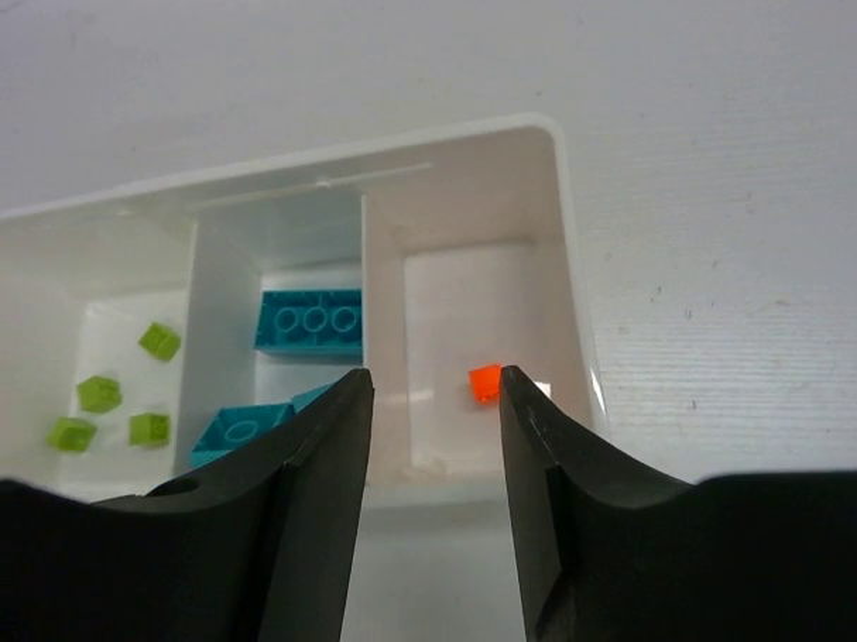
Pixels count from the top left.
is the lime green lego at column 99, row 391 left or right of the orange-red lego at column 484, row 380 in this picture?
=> Left.
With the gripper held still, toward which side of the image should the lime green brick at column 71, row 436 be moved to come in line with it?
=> Right.
